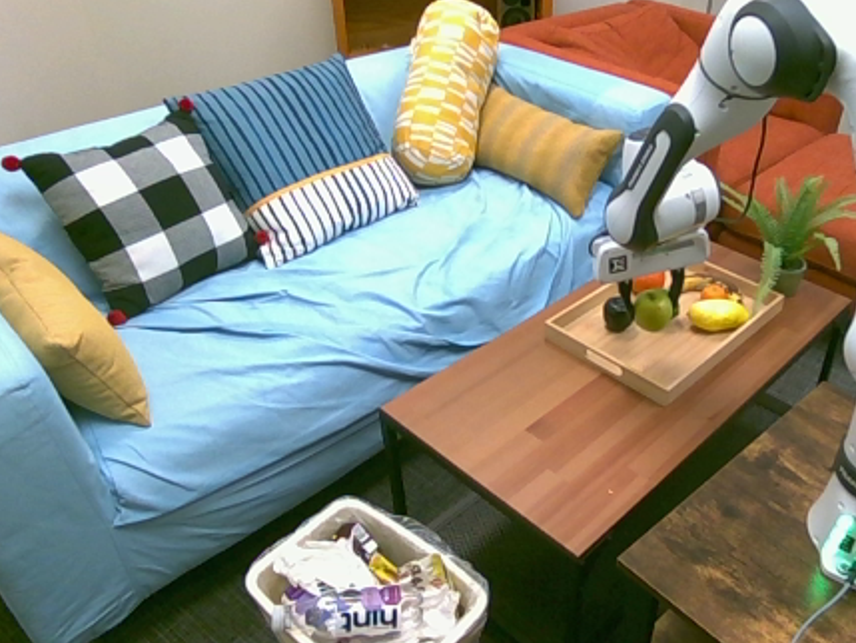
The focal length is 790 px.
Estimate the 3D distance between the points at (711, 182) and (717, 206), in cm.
3.7
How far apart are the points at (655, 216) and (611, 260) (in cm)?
21.6
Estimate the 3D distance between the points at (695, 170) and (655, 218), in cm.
11.8
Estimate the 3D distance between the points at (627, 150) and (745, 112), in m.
0.27
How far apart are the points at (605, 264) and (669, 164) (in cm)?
30.7
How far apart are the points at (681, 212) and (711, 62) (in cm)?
24.1
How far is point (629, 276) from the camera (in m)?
1.33
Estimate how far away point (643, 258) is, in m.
1.32
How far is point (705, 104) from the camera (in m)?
0.97
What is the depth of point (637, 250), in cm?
114.5
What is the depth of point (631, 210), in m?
1.11
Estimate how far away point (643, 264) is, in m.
1.32
